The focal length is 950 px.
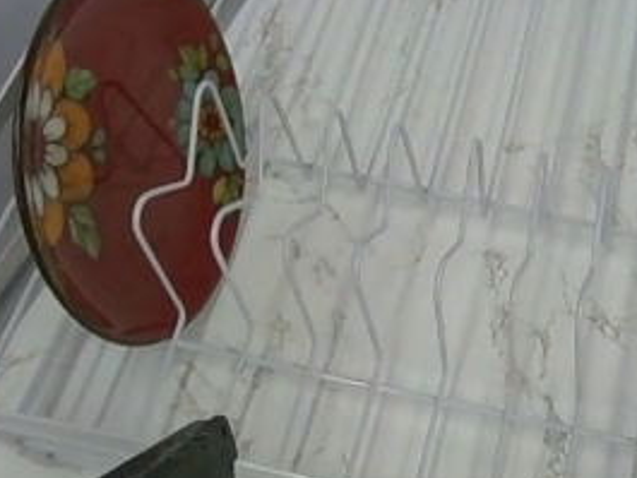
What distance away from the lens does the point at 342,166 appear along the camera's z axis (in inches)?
20.09

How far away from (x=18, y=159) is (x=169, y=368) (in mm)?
136

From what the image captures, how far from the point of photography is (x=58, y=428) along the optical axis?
393mm

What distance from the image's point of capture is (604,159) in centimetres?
50.8

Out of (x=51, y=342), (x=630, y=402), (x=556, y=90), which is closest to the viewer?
(x=630, y=402)

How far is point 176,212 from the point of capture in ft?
1.45

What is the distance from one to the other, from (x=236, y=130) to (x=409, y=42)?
13.5 centimetres

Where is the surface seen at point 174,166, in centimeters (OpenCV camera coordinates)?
(-6.2, -3.1, 44.0)

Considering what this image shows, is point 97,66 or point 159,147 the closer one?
point 97,66

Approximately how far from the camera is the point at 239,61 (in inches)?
21.76

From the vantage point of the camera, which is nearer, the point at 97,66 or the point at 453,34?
the point at 97,66

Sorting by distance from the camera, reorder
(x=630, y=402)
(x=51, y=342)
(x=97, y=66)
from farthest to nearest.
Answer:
1. (x=51, y=342)
2. (x=630, y=402)
3. (x=97, y=66)

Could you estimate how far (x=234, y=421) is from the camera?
433mm

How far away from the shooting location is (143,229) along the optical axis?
16.47 inches

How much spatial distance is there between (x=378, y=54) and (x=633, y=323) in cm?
21.6

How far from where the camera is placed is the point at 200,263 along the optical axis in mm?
454

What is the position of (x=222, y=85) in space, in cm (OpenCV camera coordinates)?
(-4.4, -7.2, 46.9)

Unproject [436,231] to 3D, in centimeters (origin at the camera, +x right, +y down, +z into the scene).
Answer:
(6.1, -0.4, 48.5)

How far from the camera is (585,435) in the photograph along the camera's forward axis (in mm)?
420

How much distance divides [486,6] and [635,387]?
26.0 cm

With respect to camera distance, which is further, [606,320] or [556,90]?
[556,90]

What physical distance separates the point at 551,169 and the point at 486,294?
3.51 inches

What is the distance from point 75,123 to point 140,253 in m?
0.06
